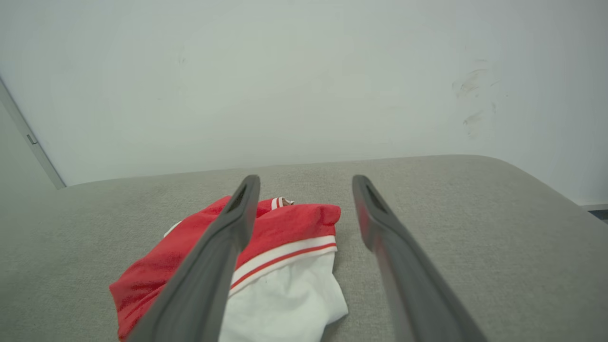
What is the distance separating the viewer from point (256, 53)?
23.03 inches

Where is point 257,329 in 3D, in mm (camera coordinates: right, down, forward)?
(-34, 123, 173)

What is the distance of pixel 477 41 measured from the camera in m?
0.521

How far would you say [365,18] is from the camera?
52.9 cm

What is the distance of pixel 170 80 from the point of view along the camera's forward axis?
636mm

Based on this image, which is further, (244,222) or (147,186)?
(147,186)

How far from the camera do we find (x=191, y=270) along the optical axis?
64 mm

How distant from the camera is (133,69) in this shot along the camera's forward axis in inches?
24.88

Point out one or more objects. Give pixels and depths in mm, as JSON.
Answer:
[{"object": "pale wall", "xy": [475, 90], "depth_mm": 567}]

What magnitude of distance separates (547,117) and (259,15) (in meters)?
0.785

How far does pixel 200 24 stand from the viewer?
22.40 inches

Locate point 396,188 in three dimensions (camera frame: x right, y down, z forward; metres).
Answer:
(0.150, 0.032, 0.367)

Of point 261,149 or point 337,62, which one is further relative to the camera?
point 261,149

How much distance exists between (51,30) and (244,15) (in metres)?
0.575

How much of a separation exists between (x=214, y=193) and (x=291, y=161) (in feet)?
1.046

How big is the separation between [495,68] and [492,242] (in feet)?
1.643

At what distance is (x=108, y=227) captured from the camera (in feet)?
1.177

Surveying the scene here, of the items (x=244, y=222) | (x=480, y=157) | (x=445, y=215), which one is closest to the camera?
(x=244, y=222)
